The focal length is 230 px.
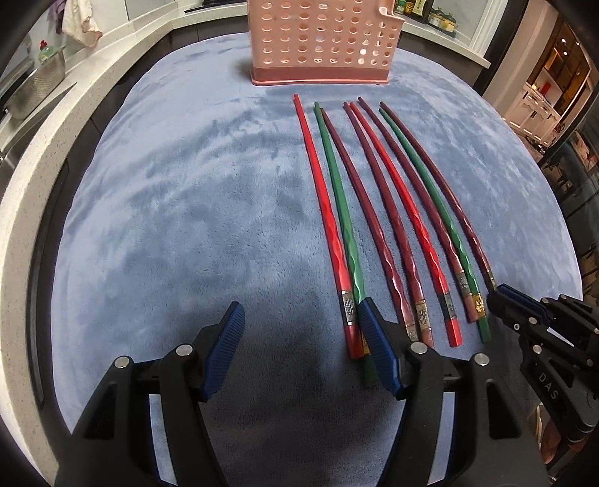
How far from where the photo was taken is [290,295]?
127 millimetres

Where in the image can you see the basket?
(321, 41)

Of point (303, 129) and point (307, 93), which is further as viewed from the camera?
point (307, 93)

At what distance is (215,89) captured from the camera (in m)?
0.215

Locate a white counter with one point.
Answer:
[33,146]

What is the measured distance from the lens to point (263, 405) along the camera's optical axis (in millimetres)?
102

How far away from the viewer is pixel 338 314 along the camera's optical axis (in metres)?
0.125

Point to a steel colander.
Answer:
(37, 86)

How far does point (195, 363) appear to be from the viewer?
6.8cm

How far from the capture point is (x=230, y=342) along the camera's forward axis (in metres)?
0.094

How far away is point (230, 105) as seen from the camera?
0.199 m

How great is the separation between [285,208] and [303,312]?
0.067 metres

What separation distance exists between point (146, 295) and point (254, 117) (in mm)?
174

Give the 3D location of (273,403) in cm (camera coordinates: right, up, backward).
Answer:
(-1.4, -8.7, -10.3)

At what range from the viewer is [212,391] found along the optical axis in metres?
0.064

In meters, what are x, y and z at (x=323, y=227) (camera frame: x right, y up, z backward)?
(0.015, 0.010, -0.147)

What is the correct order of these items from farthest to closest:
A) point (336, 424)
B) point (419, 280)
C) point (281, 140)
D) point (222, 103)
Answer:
point (222, 103), point (281, 140), point (419, 280), point (336, 424)

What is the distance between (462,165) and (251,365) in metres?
0.255

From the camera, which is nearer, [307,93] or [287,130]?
[287,130]

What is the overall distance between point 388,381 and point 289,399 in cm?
6.3
